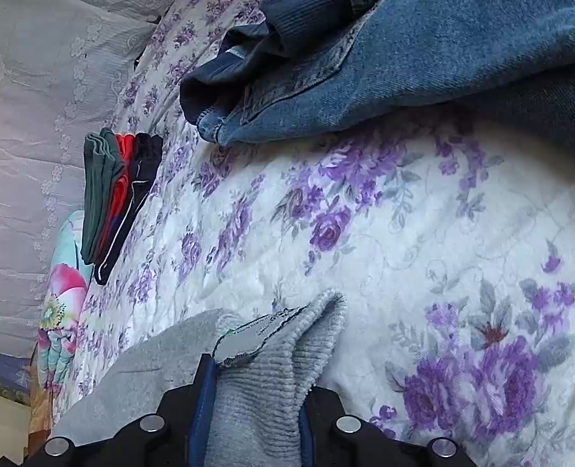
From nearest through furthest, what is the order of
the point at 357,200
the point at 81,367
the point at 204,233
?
the point at 357,200, the point at 204,233, the point at 81,367

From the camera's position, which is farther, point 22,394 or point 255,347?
point 22,394

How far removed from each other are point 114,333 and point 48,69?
27.09 inches

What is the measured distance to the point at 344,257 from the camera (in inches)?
4.29

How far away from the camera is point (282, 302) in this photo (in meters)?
0.127

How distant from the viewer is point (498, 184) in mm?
72

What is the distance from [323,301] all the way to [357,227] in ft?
0.094

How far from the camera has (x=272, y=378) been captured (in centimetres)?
9.1

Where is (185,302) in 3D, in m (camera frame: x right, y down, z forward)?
(-0.073, 0.048, 0.215)

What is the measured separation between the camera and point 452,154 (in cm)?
8.8

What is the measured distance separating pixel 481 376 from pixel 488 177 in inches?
2.04

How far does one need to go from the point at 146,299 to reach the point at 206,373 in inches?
8.84

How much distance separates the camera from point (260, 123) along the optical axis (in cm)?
17.4

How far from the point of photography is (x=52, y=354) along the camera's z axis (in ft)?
2.034

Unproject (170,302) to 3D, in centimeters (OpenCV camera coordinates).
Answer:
(-9.4, 5.4, 24.0)

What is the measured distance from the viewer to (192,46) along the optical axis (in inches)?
21.71

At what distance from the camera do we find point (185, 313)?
0.681 feet

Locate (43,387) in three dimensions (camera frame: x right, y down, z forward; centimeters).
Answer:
(-78.9, 47.5, 72.0)

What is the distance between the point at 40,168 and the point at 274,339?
0.973 m

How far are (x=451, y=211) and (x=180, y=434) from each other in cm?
9.5

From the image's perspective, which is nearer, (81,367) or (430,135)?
(430,135)

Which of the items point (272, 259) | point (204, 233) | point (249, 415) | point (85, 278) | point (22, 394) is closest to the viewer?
point (249, 415)

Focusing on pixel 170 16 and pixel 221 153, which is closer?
pixel 221 153
